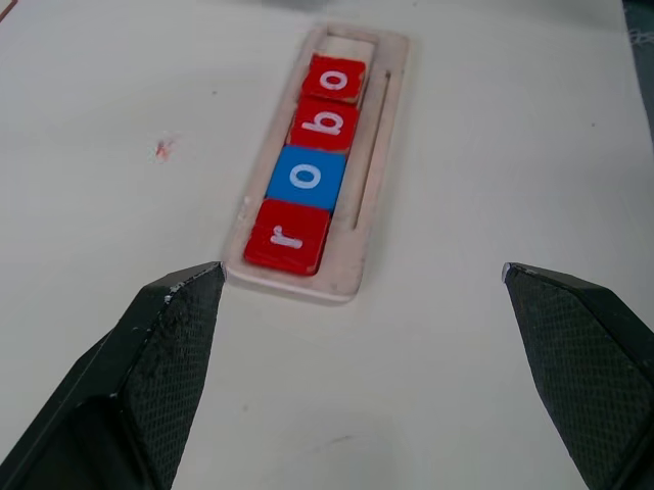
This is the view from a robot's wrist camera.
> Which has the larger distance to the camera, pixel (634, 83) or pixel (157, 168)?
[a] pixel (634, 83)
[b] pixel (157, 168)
[a]
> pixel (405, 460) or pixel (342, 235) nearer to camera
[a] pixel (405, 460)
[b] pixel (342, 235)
[a]
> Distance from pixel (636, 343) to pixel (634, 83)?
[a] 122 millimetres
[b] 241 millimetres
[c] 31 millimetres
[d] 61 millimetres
[b]
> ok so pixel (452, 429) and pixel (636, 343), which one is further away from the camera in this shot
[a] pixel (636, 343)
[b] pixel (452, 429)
[b]
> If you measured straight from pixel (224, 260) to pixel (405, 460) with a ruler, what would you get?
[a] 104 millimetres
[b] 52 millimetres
[a]
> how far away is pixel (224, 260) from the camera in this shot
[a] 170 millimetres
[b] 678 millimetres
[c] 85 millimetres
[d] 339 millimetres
[a]
